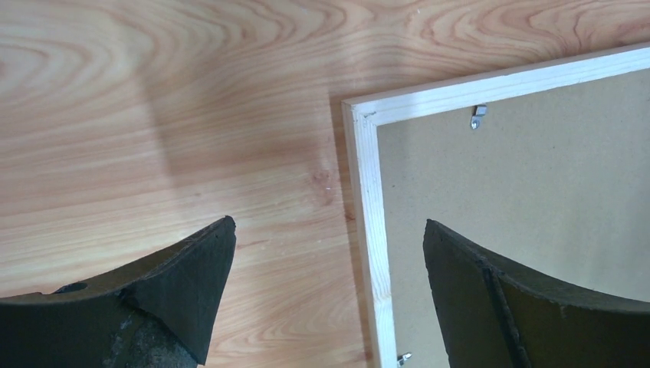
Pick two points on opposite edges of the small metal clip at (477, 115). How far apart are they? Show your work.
Physical size ≈ 1.7 cm
Edges: (471, 128), (483, 104)
Size in pixels = sqrt((483 - 471)^2 + (128 - 104)^2) = 27 px
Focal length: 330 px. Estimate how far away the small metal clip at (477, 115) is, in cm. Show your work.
Distance = focal length * physical size / size in pixels = 330 * 1.7 / 27 = 20.8 cm
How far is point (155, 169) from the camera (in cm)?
18.7
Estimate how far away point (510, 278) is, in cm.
8.3
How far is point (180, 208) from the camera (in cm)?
19.9
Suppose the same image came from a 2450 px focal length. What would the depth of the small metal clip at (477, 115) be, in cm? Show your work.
Distance = focal length * physical size / size in pixels = 2450 * 1.7 / 27 = 154.3 cm
